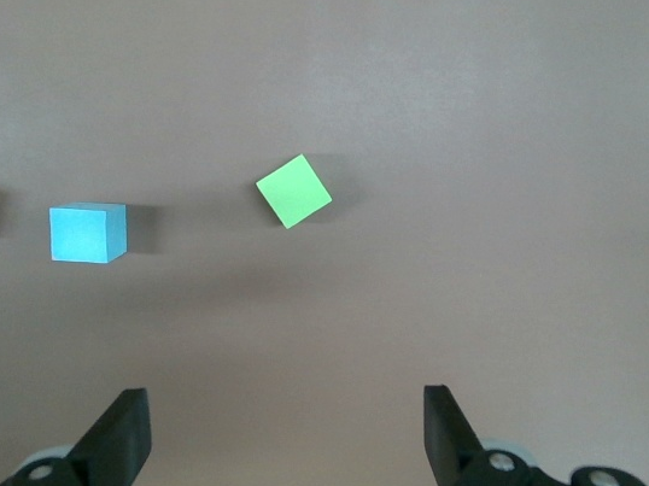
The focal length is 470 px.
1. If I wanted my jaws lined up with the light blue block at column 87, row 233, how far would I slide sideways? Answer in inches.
For the light blue block at column 87, row 233: 9.3 in to the left.
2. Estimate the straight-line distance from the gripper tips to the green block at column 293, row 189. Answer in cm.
34.8 cm.
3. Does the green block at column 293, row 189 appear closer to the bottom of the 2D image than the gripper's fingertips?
No.
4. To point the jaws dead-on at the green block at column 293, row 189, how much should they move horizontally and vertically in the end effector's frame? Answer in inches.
To center the green block at column 293, row 189 on the tool axis, the gripper moves 0.5 in to the left and 2.2 in up.
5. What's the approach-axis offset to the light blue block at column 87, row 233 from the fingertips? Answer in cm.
34.6 cm from the fingertips.
